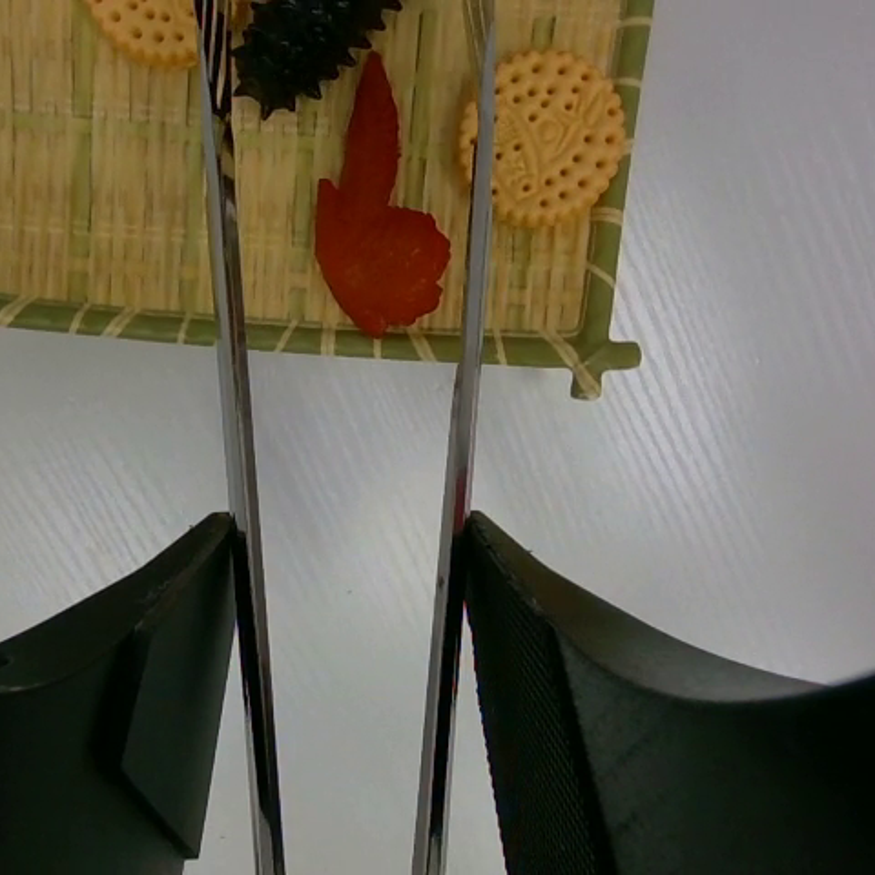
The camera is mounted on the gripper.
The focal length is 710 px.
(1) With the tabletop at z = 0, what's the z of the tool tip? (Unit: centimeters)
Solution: 9.7 centimeters
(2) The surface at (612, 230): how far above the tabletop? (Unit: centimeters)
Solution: 1.6 centimeters
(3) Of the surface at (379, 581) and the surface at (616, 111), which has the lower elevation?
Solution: the surface at (379, 581)
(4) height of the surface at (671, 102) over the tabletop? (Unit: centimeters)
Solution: 0.0 centimeters
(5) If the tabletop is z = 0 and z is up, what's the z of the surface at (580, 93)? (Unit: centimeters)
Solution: 2.0 centimeters
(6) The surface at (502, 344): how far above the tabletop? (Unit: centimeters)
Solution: 1.7 centimeters
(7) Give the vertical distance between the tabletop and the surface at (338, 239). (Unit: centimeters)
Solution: 1.7 centimeters
